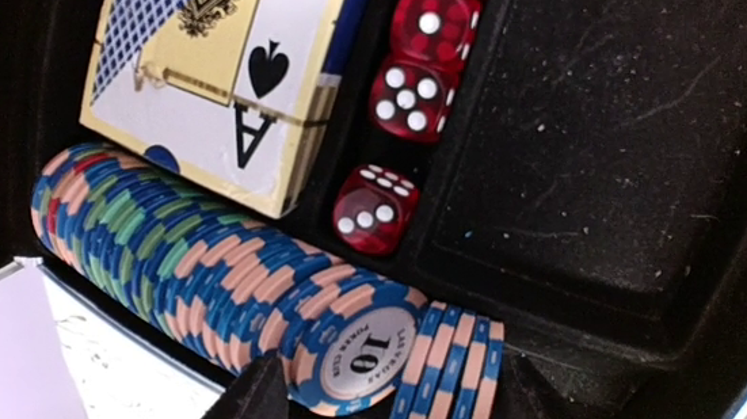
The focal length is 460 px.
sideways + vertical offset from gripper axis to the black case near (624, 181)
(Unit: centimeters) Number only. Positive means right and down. [5.5, -3.6]
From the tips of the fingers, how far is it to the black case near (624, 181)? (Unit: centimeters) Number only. 7.0
